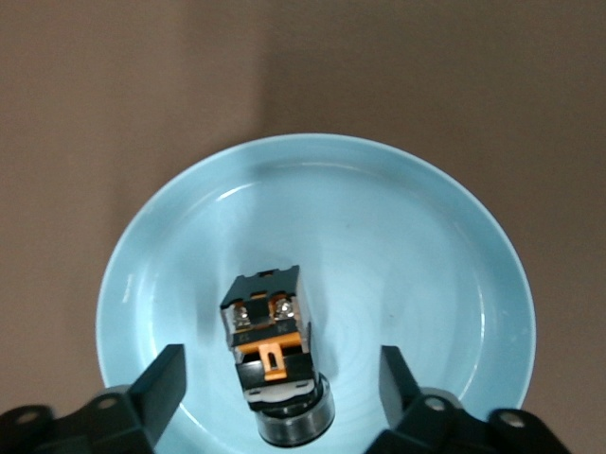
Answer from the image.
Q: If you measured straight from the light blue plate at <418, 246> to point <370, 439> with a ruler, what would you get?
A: 101 mm.
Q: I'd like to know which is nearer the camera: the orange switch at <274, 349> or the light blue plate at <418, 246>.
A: The orange switch.
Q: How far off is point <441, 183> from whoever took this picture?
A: 139 mm.
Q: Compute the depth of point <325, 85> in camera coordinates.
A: 150 mm.
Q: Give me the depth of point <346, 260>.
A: 161 mm.
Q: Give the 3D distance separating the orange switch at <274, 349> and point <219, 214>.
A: 61 mm.
